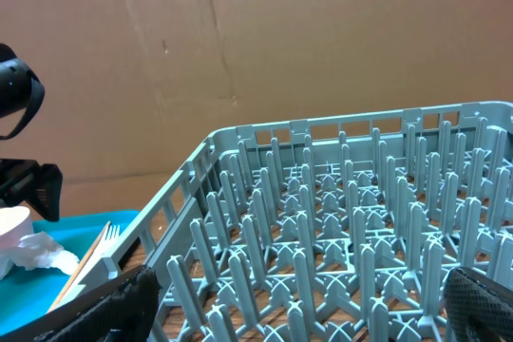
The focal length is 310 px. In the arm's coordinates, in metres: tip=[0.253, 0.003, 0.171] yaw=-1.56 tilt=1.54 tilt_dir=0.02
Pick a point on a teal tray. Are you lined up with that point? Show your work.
Teal tray: at (30, 288)
Spot straight below the gripper: below the picture
Offset right in the picture ≈ -0.356 m
Offset up in the picture ≈ 0.197 m
Picture right, in the arm's axes = (cos(yaw), sin(yaw)) = (cos(-1.56), sin(-1.56)) = (0.011, -1.000)
Picture up, in the arm's axes = (-sin(yaw), cos(yaw)) = (1.000, 0.011)
Move = offset right × picture right + offset up × picture up = -0.356 × (0.011, -1.000) + 0.197 × (1.000, 0.011) = (0.193, 0.358) m
New position = tip + move = (0.253, 0.003) + (0.193, 0.358) = (0.446, 0.361) m
Distance to move = √(0.193² + 0.358²) = 0.407 m
Lined up (within 0.02 m)? 0.407 ≥ 0.02, so no
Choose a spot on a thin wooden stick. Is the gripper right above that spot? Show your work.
Thin wooden stick: at (96, 242)
Spot straight below the gripper: below the picture
Offset right in the picture ≈ -0.314 m
Offset up in the picture ≈ 0.267 m
Picture right, in the arm's axes = (cos(yaw), sin(yaw)) = (cos(-1.56), sin(-1.56)) = (0.011, -1.000)
Picture up, in the arm's axes = (-sin(yaw), cos(yaw)) = (1.000, 0.011)
Move = offset right × picture right + offset up × picture up = -0.314 × (0.011, -1.000) + 0.267 × (1.000, 0.011) = (0.264, 0.317) m
New position = tip + move = (0.253, 0.003) + (0.264, 0.317) = (0.517, 0.320) m
Distance to move = √(0.264² + 0.317²) = 0.413 m
Lined up (within 0.02 m)? 0.413 ≥ 0.02, so no
